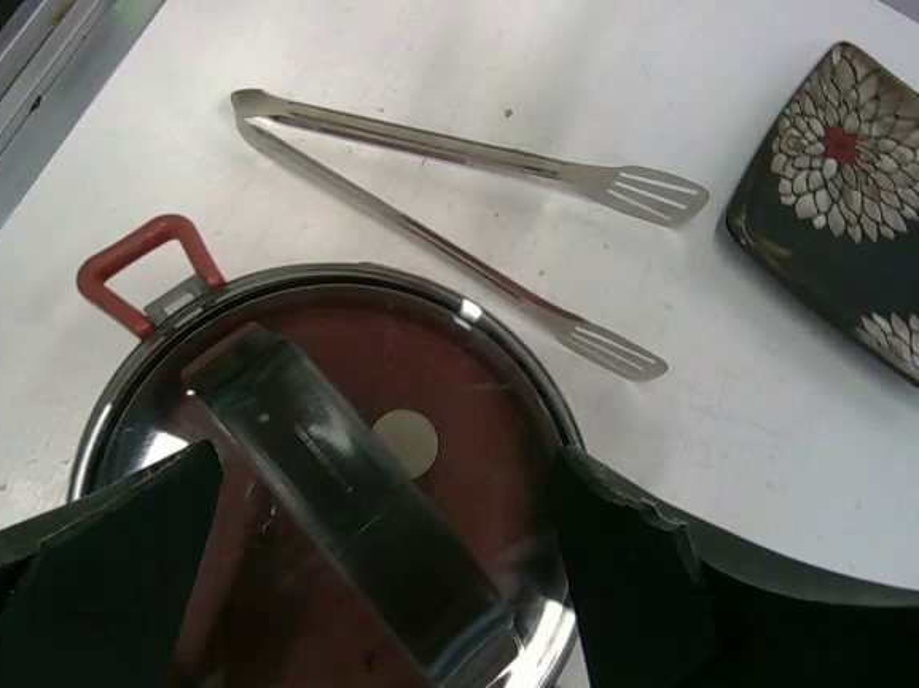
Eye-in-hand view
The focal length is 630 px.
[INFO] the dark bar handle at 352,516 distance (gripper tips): 2.0 centimeters
